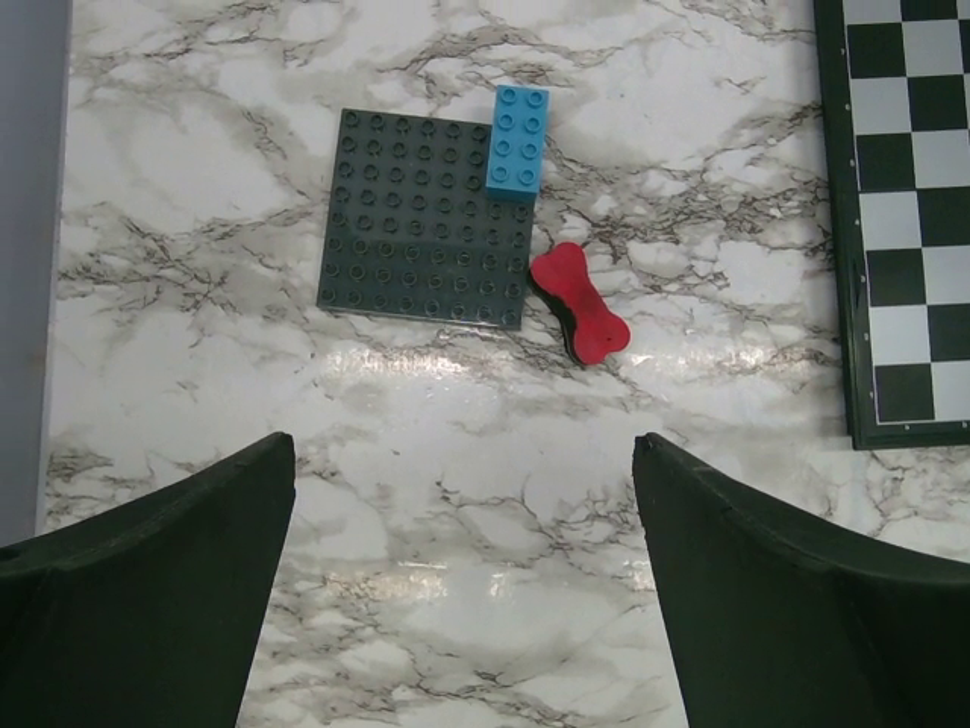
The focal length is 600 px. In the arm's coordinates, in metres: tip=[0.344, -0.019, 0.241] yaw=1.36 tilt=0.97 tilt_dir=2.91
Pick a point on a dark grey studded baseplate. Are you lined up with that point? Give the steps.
Dark grey studded baseplate: pixel (419, 246)
Going straight down, the gripper lands at: (469, 434)
Offset right in the image ~ -0.031 m
Offset up in the image ~ 0.117 m
Image right, in the arm's axes = (cos(yaw), sin(yaw)) = (cos(1.36), sin(1.36)) = (0.209, 0.978)
Image up, in the arm's axes = (-sin(yaw), cos(yaw)) = (-0.978, 0.209)
Move = offset right * image right + offset up * image up = -0.031 * (0.209, 0.978) + 0.117 * (-0.978, 0.209) = (-0.121, -0.006) m
Goal = tip + move = (0.344, -0.019) + (-0.121, -0.006) = (0.223, -0.025) m
Length of the move = sqrt((-0.121)**2 + (-0.006)**2) = 0.121 m
Lined up (within 0.02 m)? 0.121 >= 0.02, so no
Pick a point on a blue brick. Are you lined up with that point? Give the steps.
Blue brick: pixel (517, 125)
Going straight down, the gripper lands at: (469, 434)
Offset right in the image ~ 0.029 m
Offset up in the image ~ 0.184 m
Image right, in the arm's axes = (cos(yaw), sin(yaw)) = (cos(1.36), sin(1.36)) = (0.209, 0.978)
Image up, in the arm's axes = (-sin(yaw), cos(yaw)) = (-0.978, 0.209)
Move = offset right * image right + offset up * image up = 0.029 * (0.209, 0.978) + 0.184 * (-0.978, 0.209) = (-0.174, 0.067) m
Goal = tip + move = (0.344, -0.019) + (-0.174, 0.067) = (0.170, 0.048) m
Length of the move = sqrt((-0.174)**2 + 0.067**2) = 0.186 m
Lined up (within 0.02 m)? 0.186 >= 0.02, so no
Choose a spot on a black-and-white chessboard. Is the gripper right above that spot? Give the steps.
Black-and-white chessboard: pixel (894, 56)
Going straight down, the gripper lands at: (469, 434)
Offset right in the image ~ 0.266 m
Offset up in the image ~ 0.233 m
Image right, in the arm's axes = (cos(yaw), sin(yaw)) = (cos(1.36), sin(1.36)) = (0.209, 0.978)
Image up, in the arm's axes = (-sin(yaw), cos(yaw)) = (-0.978, 0.209)
Move = offset right * image right + offset up * image up = 0.266 * (0.209, 0.978) + 0.233 * (-0.978, 0.209) = (-0.172, 0.309) m
Goal = tip + move = (0.344, -0.019) + (-0.172, 0.309) = (0.172, 0.290) m
Length of the move = sqrt((-0.172)**2 + 0.309**2) = 0.354 m
Lined up (within 0.02 m)? 0.354 >= 0.02, so no
